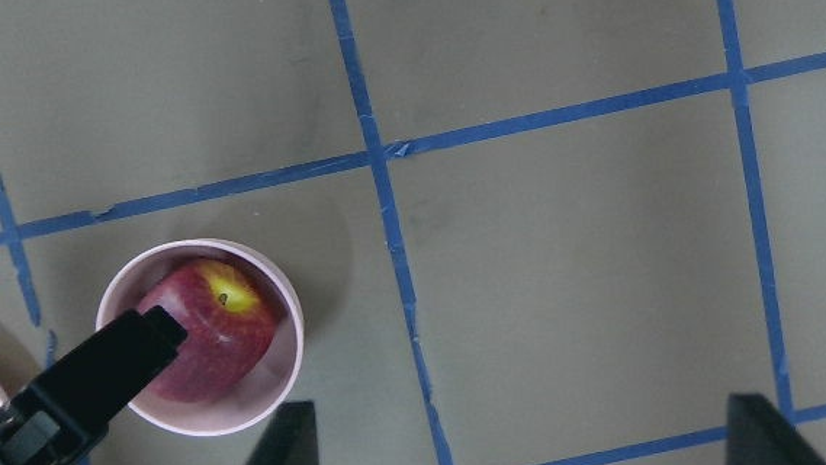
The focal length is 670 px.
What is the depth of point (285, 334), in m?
0.415
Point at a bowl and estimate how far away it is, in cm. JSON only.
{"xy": [253, 400], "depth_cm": 40.9}
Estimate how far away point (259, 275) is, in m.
0.414
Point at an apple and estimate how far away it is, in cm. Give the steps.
Position in the image: (227, 320)
Endpoints: (153, 288), (241, 376)
Span in pixels = sqrt((241 - 153)**2 + (376 - 288)**2) = 124 px
True span ~ 7.2 cm
Distance = focal length * true span / span in pixels = 670 * 7.2 / 124 = 38.9 cm
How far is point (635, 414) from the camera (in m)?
0.459
